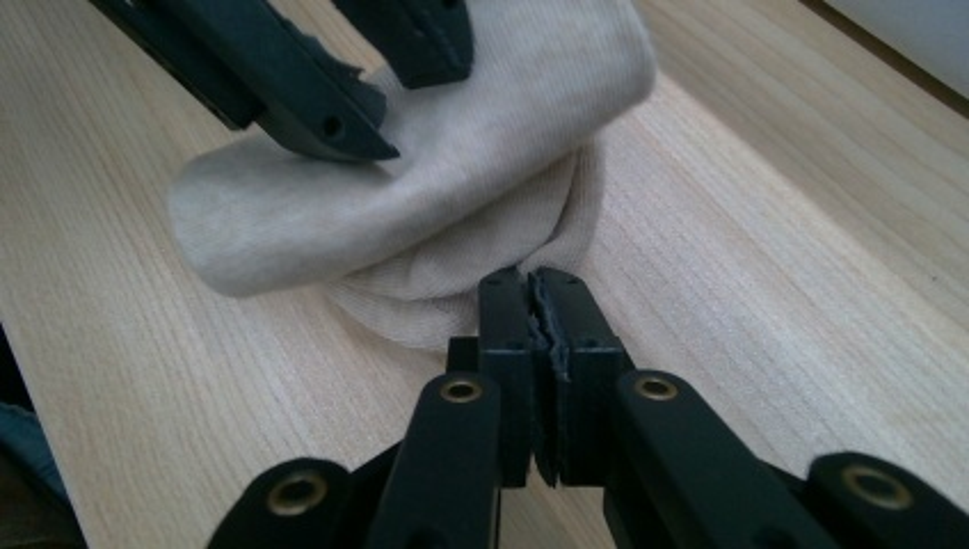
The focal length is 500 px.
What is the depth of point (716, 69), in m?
0.132
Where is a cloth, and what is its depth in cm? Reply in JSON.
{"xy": [394, 229], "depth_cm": 7.5}
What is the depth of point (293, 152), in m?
0.084
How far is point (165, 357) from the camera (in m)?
0.116
